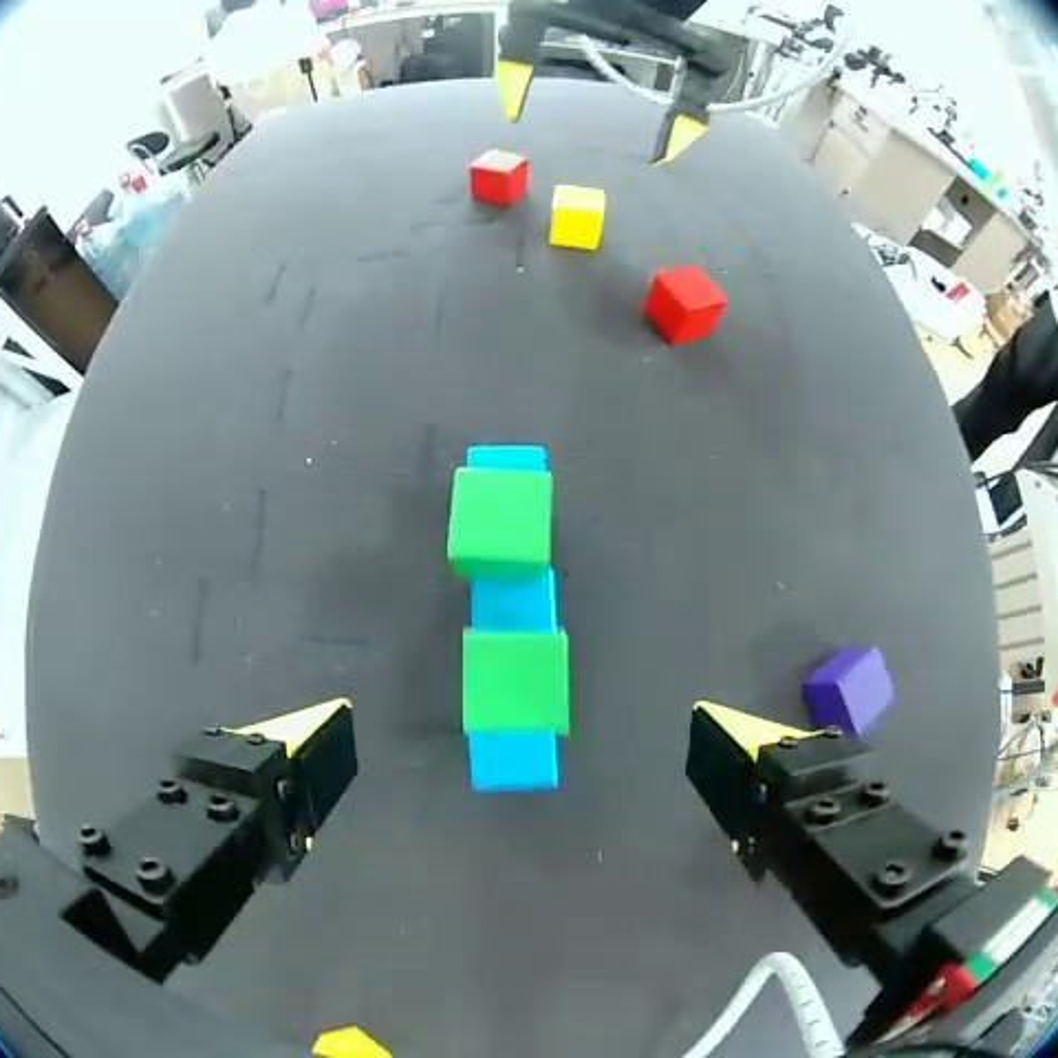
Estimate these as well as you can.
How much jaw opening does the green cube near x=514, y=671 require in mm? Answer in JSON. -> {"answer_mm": 30}
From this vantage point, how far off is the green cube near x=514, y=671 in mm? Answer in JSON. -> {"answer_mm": 129}
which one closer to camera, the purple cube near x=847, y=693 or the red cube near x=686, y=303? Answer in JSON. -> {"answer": "purple cube"}
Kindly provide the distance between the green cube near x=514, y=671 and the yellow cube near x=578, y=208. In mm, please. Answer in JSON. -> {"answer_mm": 257}
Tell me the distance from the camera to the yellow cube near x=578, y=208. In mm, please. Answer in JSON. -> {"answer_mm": 225}
